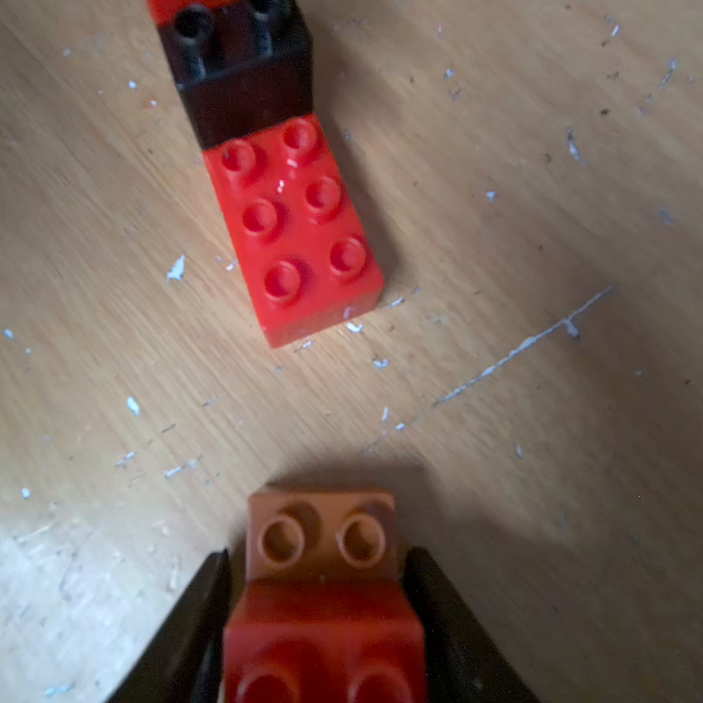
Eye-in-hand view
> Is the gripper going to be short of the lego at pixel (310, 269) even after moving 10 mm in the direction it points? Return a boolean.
true
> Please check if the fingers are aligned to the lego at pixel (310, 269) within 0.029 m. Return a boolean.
false
